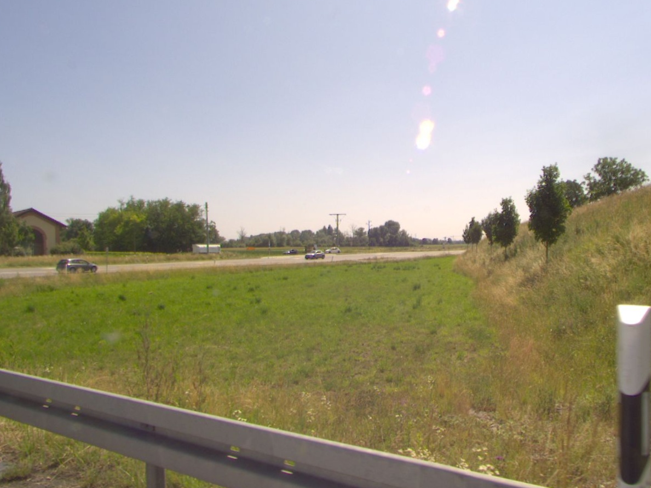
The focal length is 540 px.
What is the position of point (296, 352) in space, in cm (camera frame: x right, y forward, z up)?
(-95, 1830, -354)

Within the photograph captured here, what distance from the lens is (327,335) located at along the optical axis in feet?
70.1

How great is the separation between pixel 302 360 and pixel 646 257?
37.0ft

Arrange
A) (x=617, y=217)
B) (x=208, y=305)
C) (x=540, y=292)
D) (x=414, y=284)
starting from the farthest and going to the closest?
(x=414, y=284)
(x=208, y=305)
(x=617, y=217)
(x=540, y=292)

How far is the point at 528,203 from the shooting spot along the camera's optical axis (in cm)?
2724

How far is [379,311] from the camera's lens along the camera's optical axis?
28.1 metres

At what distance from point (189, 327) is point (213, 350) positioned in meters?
5.15

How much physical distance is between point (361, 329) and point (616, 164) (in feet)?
182

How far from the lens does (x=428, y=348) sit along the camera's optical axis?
1893cm

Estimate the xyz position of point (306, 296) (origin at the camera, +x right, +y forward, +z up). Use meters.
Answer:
(-1.16, 35.77, -3.37)

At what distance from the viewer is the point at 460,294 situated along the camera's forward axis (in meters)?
36.8

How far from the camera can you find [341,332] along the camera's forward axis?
2216 cm

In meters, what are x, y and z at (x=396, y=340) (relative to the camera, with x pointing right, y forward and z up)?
(2.75, 20.34, -3.55)

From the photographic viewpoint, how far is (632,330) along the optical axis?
518 inches

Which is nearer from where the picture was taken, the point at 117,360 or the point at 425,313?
the point at 117,360

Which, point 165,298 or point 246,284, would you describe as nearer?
point 165,298

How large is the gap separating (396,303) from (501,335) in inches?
508

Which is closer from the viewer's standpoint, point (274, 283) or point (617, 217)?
point (617, 217)

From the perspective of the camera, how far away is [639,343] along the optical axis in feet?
41.1

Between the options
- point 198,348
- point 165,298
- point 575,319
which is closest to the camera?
point 575,319

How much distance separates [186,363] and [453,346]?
9.05 meters

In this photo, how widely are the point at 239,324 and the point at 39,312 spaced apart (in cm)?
1318

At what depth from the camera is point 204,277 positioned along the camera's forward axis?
187ft
